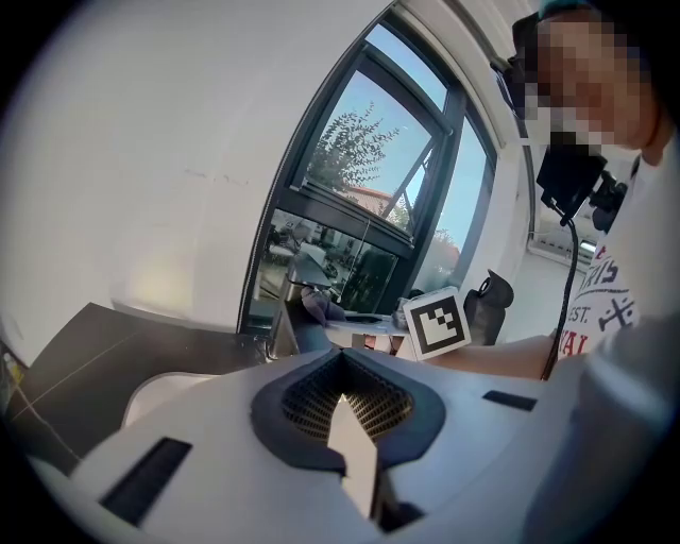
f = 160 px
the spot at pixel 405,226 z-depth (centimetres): 84.6
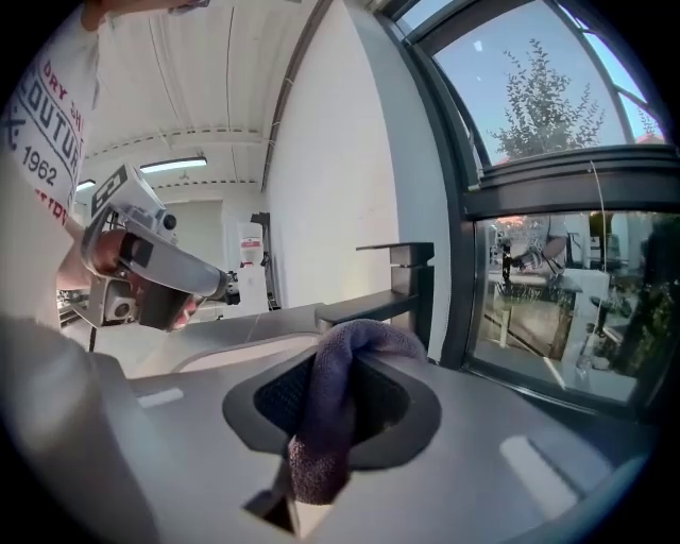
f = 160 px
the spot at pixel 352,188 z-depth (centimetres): 41.7
